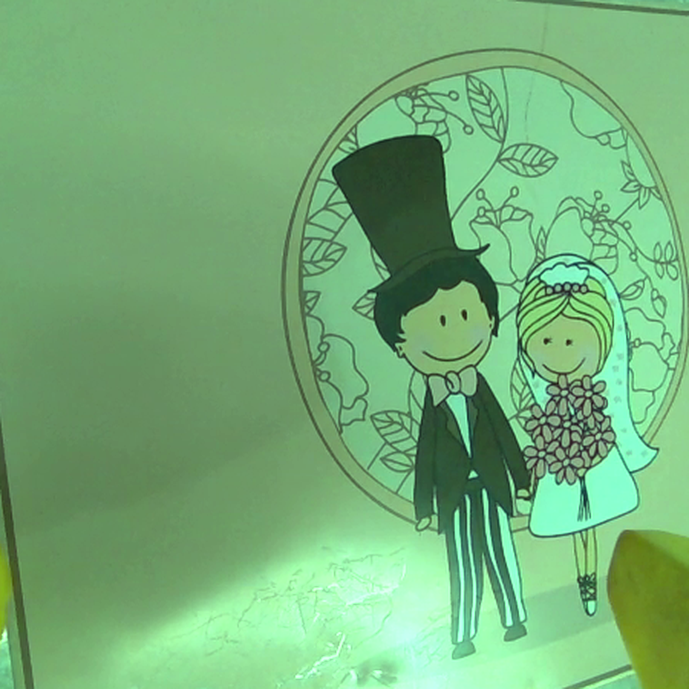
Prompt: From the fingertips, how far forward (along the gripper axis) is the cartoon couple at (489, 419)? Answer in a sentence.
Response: The approach depth from the fingertips to the cartoon couple at (489, 419) is about 2.1 inches.

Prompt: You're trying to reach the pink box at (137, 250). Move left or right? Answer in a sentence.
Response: Horizontally, the pink box at (137, 250) is offset from the gripper to the left.

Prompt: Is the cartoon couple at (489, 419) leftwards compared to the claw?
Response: No

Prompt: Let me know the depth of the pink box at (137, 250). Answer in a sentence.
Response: The distance from the camera to the pink box at (137, 250) is 4.6 inches.

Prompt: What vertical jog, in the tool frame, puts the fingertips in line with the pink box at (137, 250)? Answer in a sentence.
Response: The up/down offset of the pink box at (137, 250) from the tool axis, in the tool frame, is 1.5 inches up.

